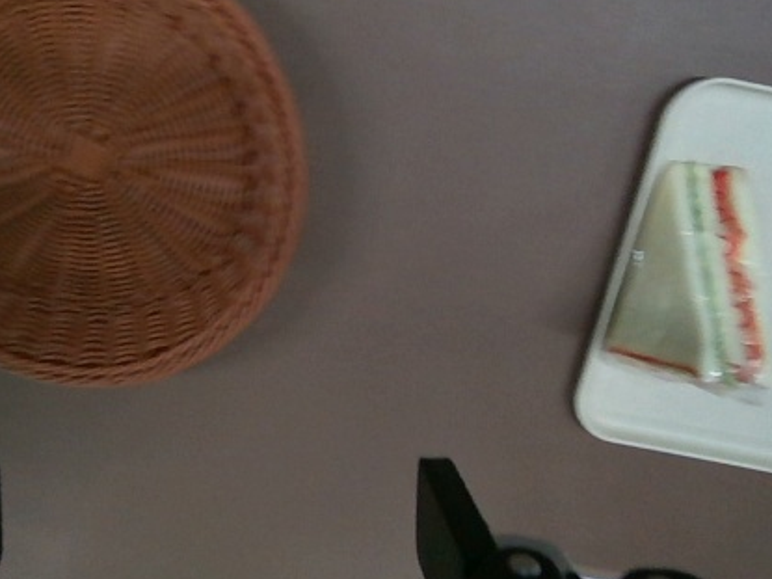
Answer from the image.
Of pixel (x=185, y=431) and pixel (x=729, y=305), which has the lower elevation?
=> Pixel (x=185, y=431).
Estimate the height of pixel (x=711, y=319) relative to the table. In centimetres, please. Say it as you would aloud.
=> Nine centimetres.
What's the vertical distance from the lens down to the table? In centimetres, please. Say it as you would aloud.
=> Forty-eight centimetres.
